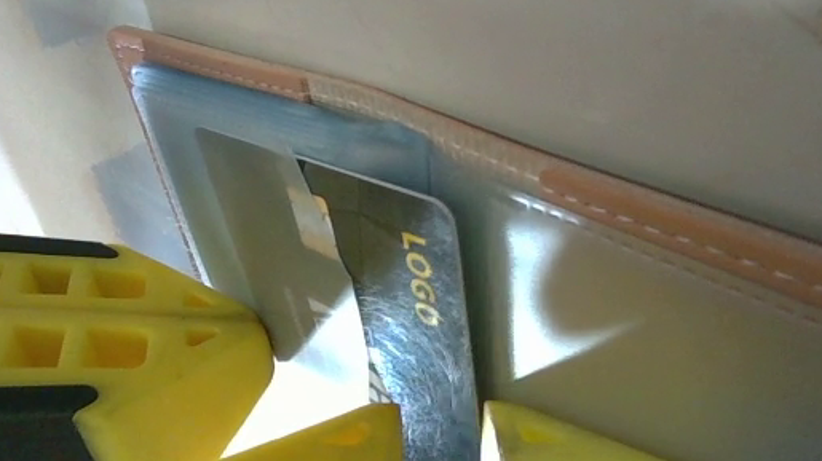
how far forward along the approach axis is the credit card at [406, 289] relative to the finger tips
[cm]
0.6 centimeters.
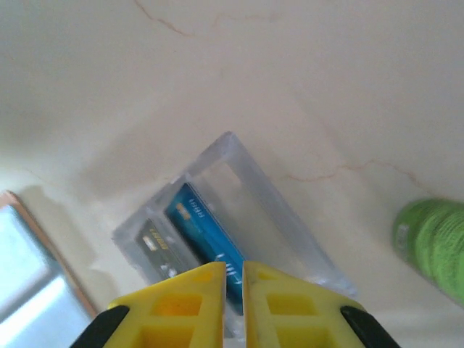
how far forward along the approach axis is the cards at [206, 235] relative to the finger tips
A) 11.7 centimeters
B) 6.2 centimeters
B
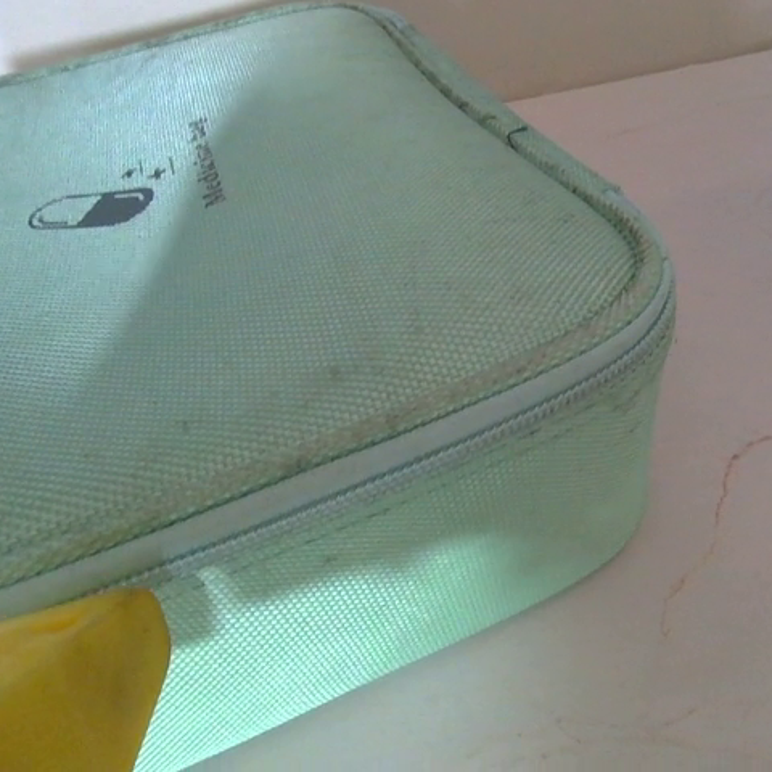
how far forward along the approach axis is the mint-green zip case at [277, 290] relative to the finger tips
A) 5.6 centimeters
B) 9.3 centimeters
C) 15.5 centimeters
A
